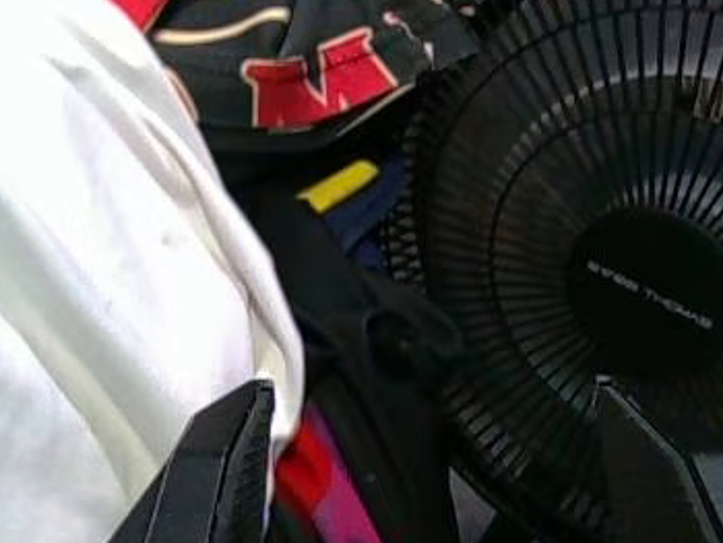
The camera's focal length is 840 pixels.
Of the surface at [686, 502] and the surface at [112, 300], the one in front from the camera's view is the surface at [686, 502].
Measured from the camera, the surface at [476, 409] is 0.458 metres away.
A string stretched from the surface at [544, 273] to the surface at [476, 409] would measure 0.091 metres.
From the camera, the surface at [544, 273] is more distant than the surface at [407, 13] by 0.095 metres.
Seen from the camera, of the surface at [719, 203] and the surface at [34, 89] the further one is the surface at [719, 203].
